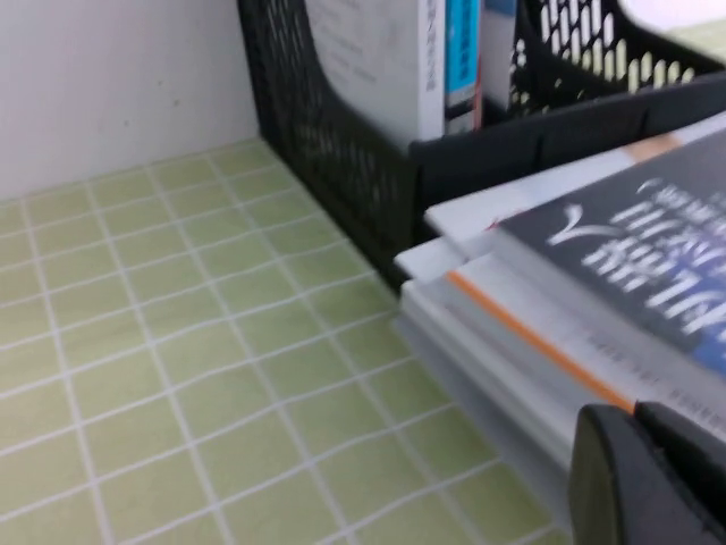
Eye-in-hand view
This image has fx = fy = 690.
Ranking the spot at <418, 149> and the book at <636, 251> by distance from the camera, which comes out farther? spot at <418, 149>
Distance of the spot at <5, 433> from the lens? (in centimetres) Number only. 35.2
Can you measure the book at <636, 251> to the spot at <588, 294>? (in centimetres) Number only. 3.7
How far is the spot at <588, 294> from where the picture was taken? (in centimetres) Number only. 28.6
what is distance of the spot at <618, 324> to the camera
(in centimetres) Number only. 27.5
